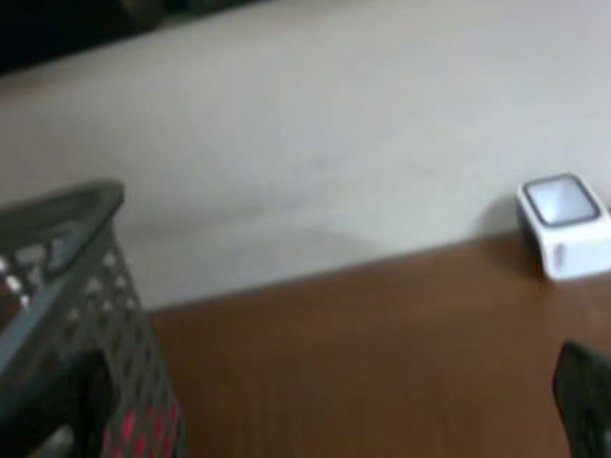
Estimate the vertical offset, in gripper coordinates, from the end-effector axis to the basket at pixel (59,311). 10.3 centimetres down.
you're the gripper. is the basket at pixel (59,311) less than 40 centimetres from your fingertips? Yes.
